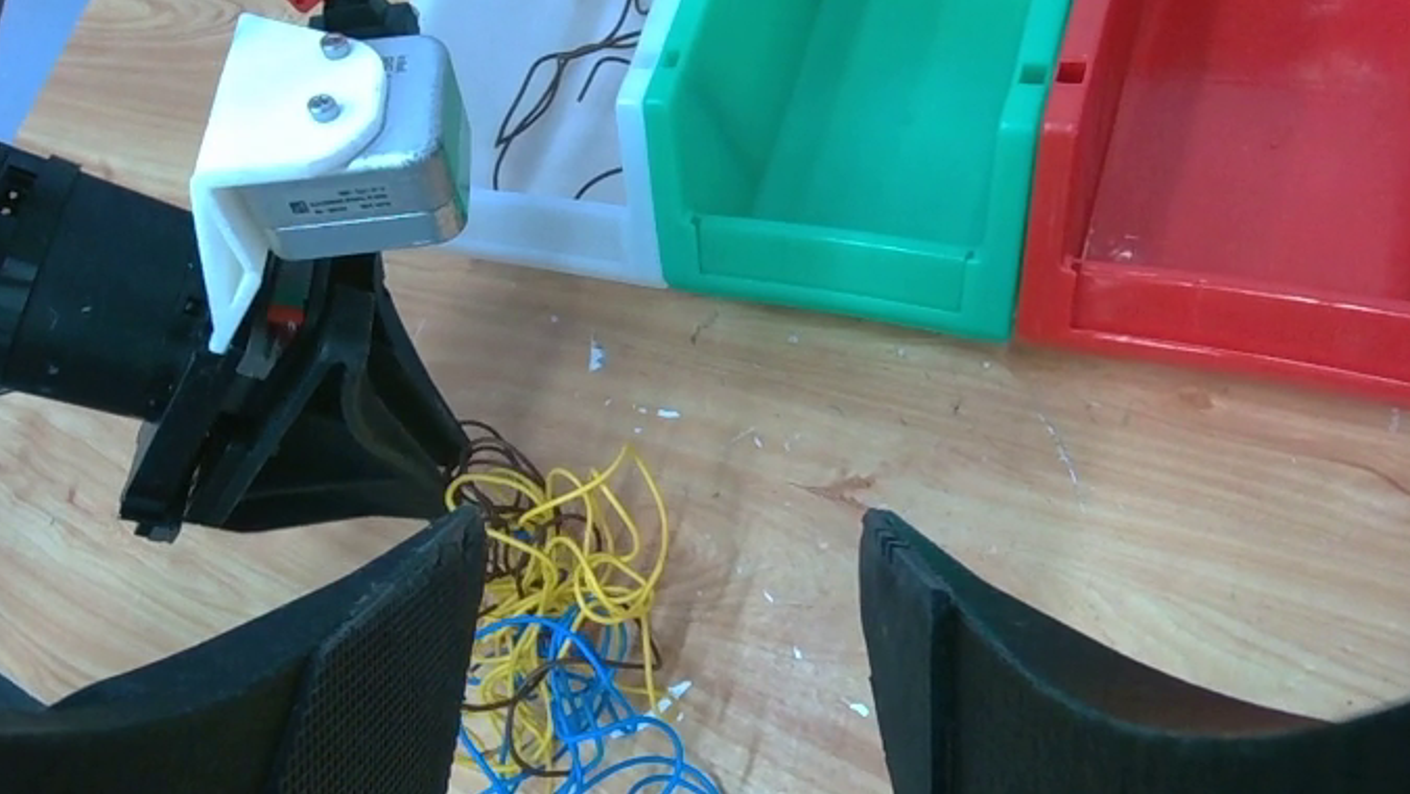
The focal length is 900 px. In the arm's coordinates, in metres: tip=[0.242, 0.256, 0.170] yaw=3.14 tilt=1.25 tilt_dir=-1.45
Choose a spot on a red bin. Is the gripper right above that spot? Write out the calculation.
Red bin: at (1319, 191)
Where the gripper would land: (868, 644)
Offset right in the image ≈ 0.152 m
Offset up in the image ≈ 0.130 m
Image right, in the arm's axes = (cos(yaw), sin(yaw)) = (cos(3.14), sin(3.14)) = (-1.000, 0.002)
Image up, in the arm's axes = (-sin(yaw), cos(yaw)) = (-0.002, -1.000)
Move = offset right * image right + offset up * image up = 0.152 * (-1.000, 0.002) + 0.130 * (-0.002, -1.000) = (-0.152, -0.130) m
Goal = tip + move = (0.242, 0.256) + (-0.152, -0.130) = (0.090, 0.126) m
Length of the move = sqrt((-0.152)^2 + (-0.130)^2) = 0.200 m
Lined up (within 0.02 m)? 0.200 >= 0.02, so no
